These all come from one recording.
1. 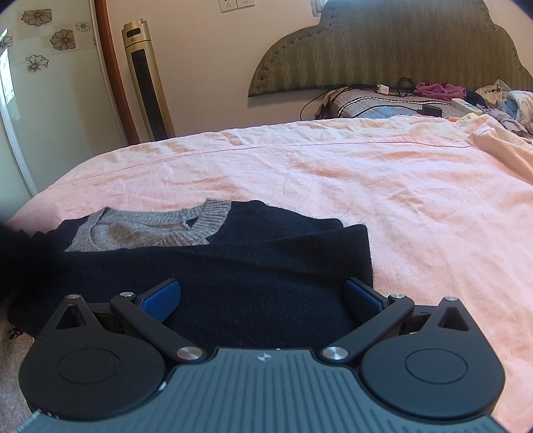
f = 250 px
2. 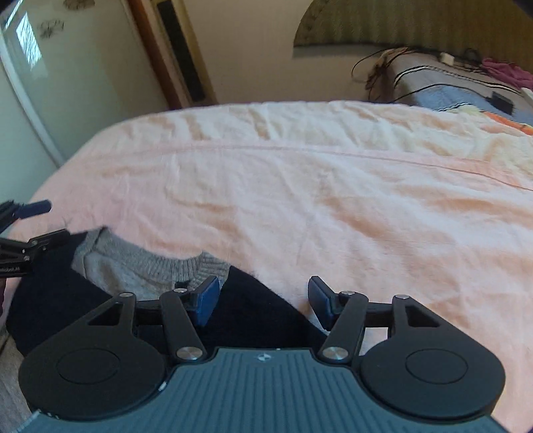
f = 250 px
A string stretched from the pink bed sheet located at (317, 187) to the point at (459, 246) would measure 5.6 inches.
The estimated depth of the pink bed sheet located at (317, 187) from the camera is 9.1 inches.
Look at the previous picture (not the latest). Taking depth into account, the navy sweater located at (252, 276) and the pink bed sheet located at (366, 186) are 6.2 inches apart.
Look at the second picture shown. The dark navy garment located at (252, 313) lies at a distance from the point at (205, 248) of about 3.0 inches.
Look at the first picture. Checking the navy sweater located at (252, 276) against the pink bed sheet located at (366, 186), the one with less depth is the navy sweater.
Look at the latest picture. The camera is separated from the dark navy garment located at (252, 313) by 6.3 inches.
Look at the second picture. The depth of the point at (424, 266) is 6.0 inches.
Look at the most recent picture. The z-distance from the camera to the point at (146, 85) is 43.0 inches.
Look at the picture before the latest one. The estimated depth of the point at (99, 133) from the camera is 41.5 inches.
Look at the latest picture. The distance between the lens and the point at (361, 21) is 27.0 inches.
